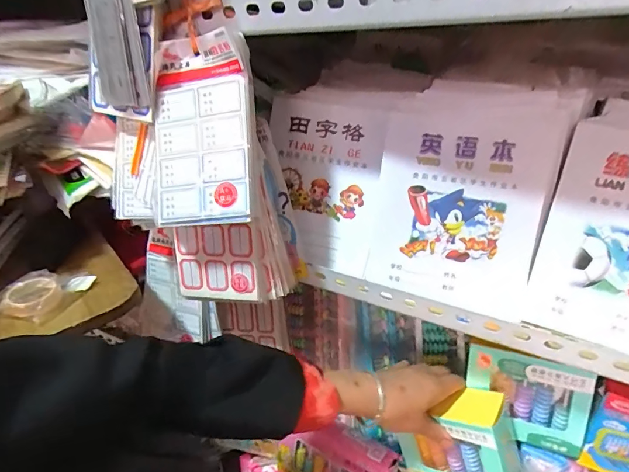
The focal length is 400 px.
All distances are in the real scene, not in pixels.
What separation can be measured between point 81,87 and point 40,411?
1.400ft

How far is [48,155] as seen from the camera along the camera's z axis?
1.601ft

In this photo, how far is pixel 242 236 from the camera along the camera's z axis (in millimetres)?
389

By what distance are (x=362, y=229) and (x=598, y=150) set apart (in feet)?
0.756

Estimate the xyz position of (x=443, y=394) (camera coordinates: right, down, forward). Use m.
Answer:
(0.144, 0.177, 0.443)

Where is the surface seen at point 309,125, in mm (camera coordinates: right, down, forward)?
(-6, -129, 462)

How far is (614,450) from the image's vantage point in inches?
16.19

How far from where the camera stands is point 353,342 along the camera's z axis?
1.811 feet

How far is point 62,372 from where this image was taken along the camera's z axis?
0.836ft

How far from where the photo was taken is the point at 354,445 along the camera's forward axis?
501mm

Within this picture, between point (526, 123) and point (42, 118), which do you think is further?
point (42, 118)

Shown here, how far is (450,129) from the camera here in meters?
0.390

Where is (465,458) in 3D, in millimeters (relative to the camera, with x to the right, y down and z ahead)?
(172, 254, 452)

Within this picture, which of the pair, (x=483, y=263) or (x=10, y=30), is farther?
(x=10, y=30)

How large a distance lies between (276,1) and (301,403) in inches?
12.97

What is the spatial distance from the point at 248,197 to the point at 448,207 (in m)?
0.198

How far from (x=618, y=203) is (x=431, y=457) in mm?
366

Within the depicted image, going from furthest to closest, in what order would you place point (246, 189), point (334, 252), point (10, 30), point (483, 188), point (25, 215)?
point (10, 30)
point (25, 215)
point (334, 252)
point (483, 188)
point (246, 189)

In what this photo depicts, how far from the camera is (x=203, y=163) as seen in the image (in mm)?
352

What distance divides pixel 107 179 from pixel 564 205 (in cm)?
47.6

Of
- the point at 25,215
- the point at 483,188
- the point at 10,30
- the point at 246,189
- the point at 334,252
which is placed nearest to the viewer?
the point at 246,189

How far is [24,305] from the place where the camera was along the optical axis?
37.4 centimetres
